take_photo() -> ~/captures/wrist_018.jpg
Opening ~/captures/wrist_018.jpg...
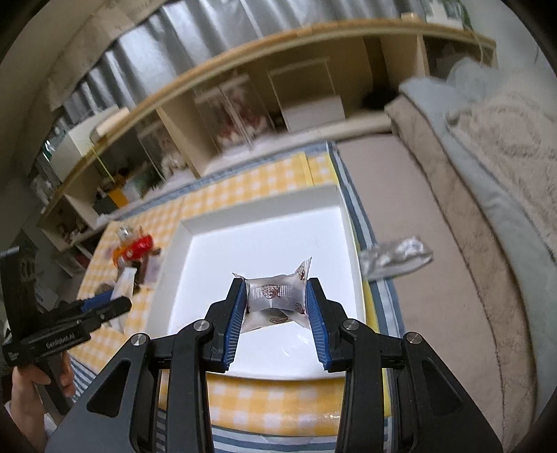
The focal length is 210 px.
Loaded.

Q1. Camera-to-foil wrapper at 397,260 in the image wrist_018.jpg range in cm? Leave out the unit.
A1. 25.8

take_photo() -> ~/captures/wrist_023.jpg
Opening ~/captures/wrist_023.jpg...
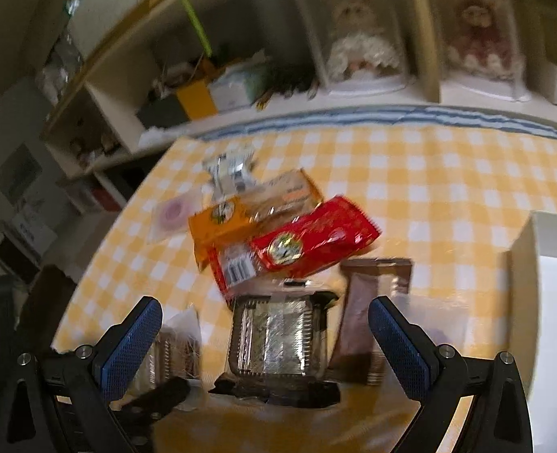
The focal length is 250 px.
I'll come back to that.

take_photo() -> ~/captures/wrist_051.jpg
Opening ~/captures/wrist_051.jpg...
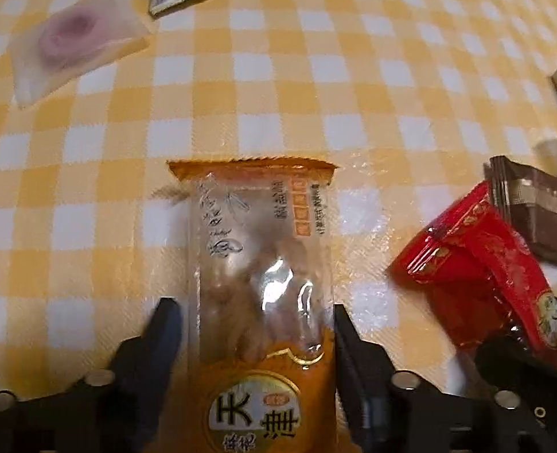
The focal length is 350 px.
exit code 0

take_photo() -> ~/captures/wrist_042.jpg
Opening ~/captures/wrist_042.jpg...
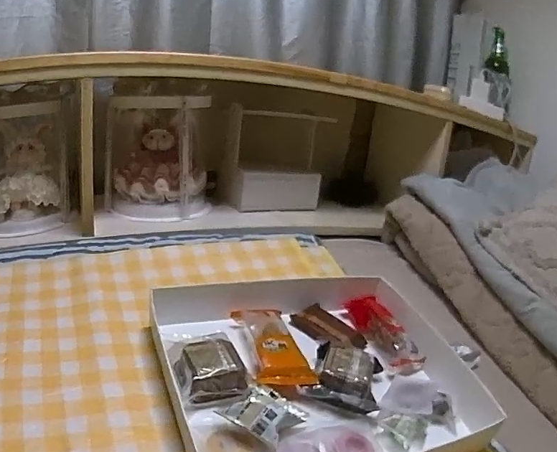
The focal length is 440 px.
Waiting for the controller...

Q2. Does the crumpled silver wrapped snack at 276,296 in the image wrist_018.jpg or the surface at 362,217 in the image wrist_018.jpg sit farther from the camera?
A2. surface at 362,217 in the image wrist_018.jpg

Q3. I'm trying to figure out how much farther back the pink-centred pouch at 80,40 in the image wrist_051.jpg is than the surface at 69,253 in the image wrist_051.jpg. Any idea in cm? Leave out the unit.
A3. 2.5

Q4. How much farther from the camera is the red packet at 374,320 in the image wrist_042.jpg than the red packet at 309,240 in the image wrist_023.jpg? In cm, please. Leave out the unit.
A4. 38.0

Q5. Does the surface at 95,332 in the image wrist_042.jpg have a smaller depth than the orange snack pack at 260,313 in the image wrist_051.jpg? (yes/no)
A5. no

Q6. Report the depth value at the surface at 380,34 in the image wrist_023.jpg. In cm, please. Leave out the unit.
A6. 26.2

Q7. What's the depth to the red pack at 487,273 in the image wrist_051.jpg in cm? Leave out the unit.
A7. 12.9

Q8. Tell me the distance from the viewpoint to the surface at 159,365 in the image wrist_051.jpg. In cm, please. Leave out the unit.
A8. 9.1

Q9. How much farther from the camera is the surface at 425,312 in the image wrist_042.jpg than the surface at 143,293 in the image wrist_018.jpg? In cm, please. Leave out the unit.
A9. 30.2

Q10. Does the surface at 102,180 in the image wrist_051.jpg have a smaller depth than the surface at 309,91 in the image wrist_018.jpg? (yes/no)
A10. yes

